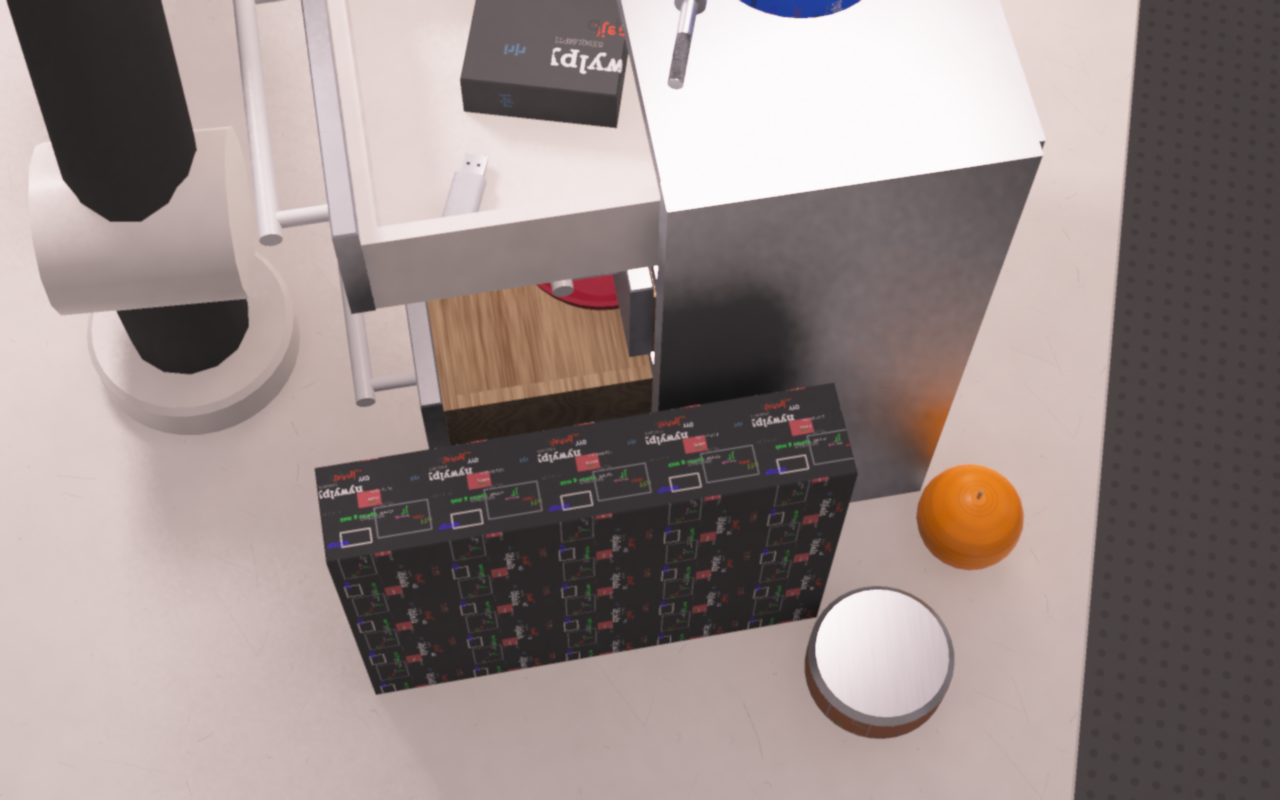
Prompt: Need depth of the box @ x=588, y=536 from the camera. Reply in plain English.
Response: The depth is 0.955 metres.

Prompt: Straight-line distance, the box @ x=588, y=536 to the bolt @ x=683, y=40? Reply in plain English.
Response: 0.257 metres or so.

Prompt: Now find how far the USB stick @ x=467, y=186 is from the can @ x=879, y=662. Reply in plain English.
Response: About 0.379 metres, straight-line.

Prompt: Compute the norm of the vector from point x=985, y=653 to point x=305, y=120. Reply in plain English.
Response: 0.578 metres or so.

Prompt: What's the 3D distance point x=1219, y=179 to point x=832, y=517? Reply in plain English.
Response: Close to 1.415 metres.

